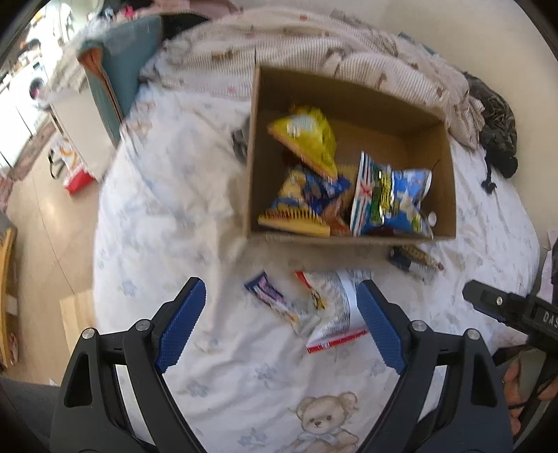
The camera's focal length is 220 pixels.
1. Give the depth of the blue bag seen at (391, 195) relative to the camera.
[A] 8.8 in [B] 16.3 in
A
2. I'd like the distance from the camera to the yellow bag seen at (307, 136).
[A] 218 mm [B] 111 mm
A
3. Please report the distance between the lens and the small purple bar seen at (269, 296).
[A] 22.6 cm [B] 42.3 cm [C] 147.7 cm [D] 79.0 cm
A
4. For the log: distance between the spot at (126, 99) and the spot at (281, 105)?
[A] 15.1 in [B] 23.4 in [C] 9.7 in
A
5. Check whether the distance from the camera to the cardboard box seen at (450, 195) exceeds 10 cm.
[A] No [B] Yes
B
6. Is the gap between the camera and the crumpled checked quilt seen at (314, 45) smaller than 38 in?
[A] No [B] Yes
B
